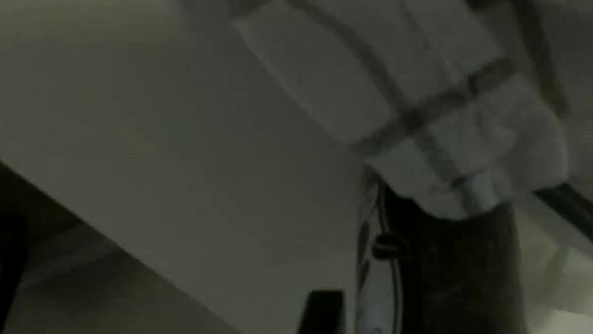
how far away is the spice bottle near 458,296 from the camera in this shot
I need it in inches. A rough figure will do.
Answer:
6 in
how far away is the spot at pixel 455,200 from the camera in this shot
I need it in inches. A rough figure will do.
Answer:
6 in
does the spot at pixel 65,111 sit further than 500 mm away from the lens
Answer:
No
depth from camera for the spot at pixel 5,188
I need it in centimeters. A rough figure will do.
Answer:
135 cm
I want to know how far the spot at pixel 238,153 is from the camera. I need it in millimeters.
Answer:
218 mm
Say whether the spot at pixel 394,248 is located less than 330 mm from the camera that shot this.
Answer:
Yes
